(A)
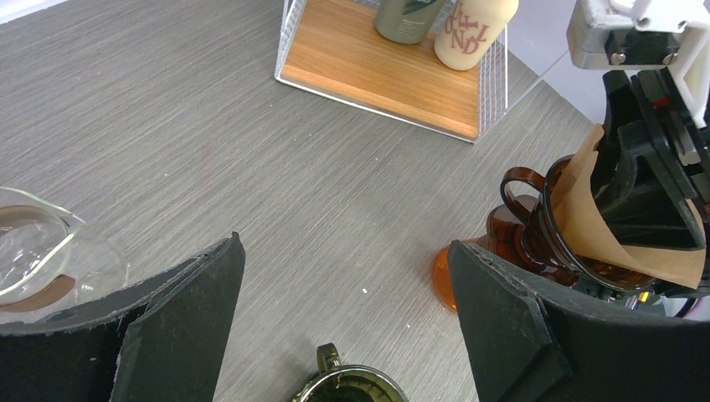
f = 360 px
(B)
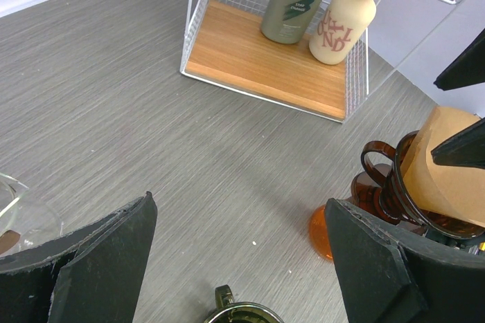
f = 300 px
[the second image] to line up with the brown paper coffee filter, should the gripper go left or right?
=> Right.
